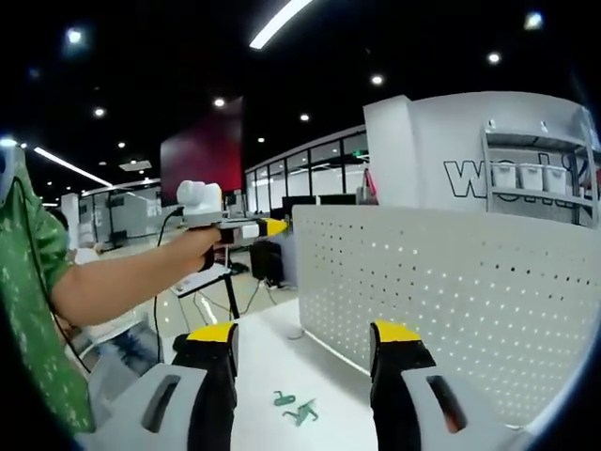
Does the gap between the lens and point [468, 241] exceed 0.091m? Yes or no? Yes
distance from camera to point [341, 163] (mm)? I'd estimate 3989mm.
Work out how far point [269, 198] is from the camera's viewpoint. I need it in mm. Close to 5788mm.
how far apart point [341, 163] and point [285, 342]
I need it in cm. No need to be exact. Looks like 401cm.
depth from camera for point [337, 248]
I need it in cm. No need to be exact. Looks like 39cm.
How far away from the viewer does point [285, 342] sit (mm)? Maybe 499mm.
